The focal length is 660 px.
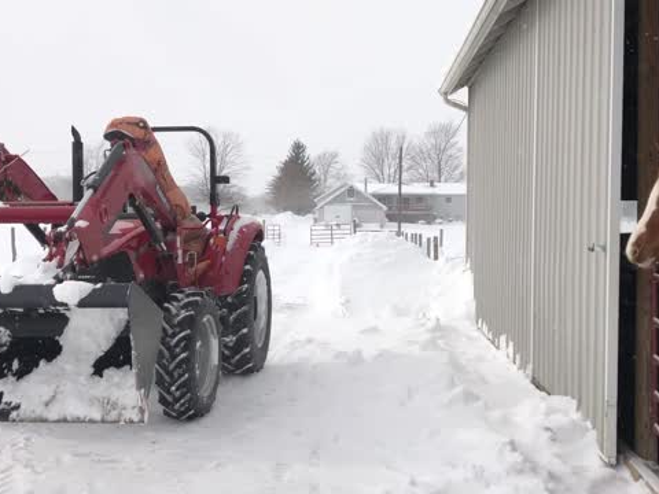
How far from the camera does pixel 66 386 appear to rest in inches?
157

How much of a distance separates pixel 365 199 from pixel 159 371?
6661 cm

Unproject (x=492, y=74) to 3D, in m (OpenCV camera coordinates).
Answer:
(1.97, -2.09, 8.00)

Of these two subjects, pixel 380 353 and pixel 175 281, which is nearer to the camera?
pixel 175 281

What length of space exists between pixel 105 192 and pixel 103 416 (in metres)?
1.36

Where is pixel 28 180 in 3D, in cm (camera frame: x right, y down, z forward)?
(-236, -52, 518)

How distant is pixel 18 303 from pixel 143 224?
1.19 m

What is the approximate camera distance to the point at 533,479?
3.75 metres

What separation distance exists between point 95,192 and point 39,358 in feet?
3.52

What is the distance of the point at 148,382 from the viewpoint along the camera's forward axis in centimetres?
394

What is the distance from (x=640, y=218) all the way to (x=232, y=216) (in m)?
3.56

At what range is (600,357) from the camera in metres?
4.22

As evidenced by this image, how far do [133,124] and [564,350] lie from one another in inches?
143

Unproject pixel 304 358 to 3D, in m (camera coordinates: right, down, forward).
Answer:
(-0.26, 1.16, 6.83)

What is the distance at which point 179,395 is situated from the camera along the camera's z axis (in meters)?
4.41

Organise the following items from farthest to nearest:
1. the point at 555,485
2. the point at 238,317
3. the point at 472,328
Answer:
the point at 472,328, the point at 238,317, the point at 555,485

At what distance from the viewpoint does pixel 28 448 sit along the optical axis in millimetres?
4289

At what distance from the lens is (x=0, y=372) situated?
4024 millimetres

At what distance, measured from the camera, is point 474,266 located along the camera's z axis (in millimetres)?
9566

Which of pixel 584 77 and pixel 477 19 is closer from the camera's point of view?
pixel 584 77

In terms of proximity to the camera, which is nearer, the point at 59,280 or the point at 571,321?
the point at 59,280

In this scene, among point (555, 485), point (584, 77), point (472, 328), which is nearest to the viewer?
point (555, 485)

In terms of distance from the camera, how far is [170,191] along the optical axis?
5.28 meters
